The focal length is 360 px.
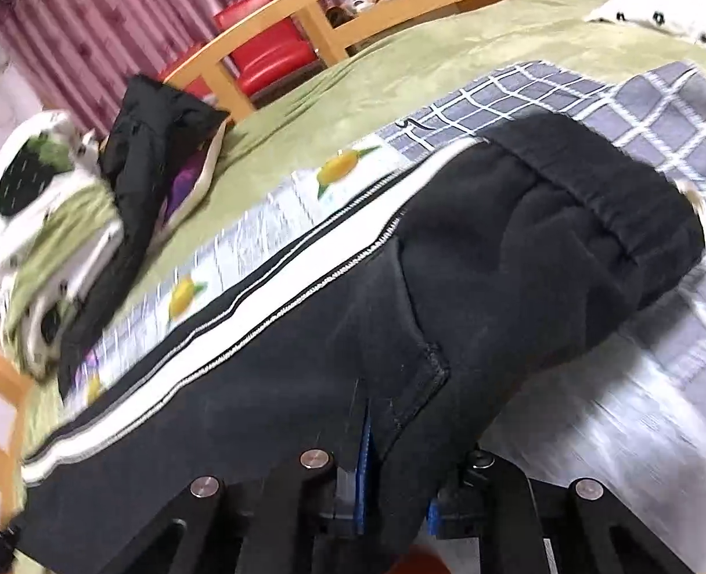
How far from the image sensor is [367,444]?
0.289 feet

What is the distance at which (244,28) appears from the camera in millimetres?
663

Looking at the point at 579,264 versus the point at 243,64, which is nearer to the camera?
the point at 579,264

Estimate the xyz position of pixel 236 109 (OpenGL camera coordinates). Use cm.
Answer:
(-30.9, 44.9, -80.1)

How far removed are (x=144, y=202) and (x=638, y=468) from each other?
2.317ft

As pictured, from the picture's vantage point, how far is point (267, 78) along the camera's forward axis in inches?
54.81

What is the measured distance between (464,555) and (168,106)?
739 millimetres

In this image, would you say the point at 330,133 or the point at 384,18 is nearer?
the point at 330,133

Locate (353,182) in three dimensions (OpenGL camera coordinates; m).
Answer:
(-0.001, 0.102, -0.340)

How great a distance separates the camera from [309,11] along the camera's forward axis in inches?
26.31

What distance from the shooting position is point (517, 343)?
9.3 centimetres

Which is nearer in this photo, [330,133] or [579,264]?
[579,264]

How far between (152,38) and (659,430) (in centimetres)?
251.6

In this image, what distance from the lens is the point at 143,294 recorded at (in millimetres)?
510

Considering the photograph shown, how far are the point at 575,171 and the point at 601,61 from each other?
38.0 centimetres

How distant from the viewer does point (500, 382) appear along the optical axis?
0.300 ft

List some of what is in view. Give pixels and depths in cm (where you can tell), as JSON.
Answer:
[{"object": "waistband", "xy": [594, 175]}, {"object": "jacket", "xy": [146, 158], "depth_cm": 54.4}, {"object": "red chair", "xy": [269, 42], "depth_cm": 152.0}]

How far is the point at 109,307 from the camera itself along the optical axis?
0.549 m
